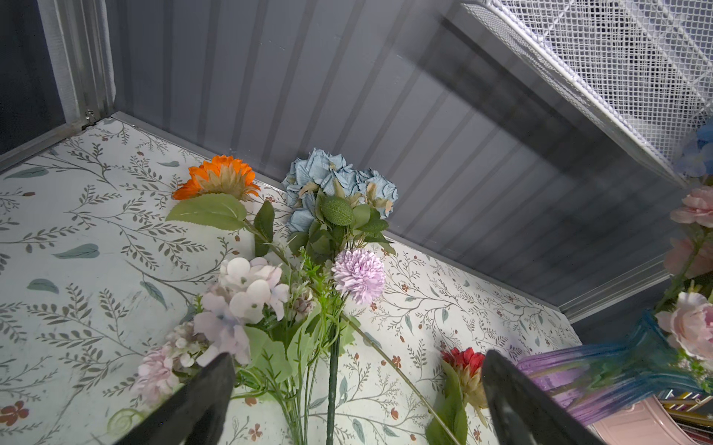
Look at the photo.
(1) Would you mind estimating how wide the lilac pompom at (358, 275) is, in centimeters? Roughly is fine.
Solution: 5
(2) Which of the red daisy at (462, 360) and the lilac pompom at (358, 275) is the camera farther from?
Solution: red daisy
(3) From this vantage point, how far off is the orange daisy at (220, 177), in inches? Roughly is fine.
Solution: 13
